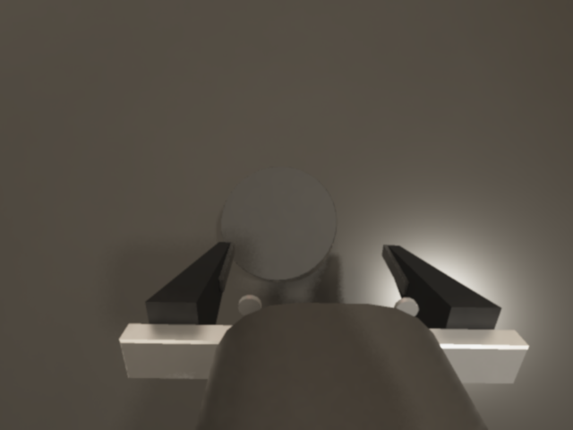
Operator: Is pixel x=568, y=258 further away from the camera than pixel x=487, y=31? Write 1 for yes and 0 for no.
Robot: 0
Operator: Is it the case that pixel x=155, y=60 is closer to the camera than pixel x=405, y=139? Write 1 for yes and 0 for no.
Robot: 0
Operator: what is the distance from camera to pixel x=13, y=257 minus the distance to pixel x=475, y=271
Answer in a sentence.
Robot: The extra depth of pixel x=13, y=257 over pixel x=475, y=271 is 2.7 cm.
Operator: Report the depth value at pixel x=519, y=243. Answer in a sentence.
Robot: The z-distance from the camera to pixel x=519, y=243 is 17.3 cm.
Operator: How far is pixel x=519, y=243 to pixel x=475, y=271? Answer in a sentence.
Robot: The estimated distance from pixel x=475, y=271 to pixel x=519, y=243 is 2.8 cm.
